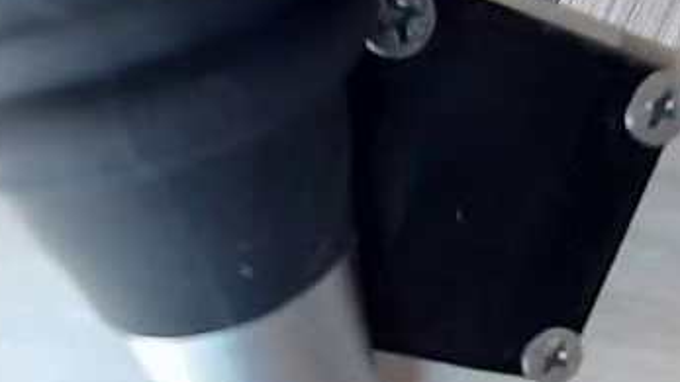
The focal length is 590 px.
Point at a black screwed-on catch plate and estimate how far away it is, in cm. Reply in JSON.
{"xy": [502, 173], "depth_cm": 8.0}
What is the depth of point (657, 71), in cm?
8.0
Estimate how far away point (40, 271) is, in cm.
8.3
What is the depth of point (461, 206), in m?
0.082
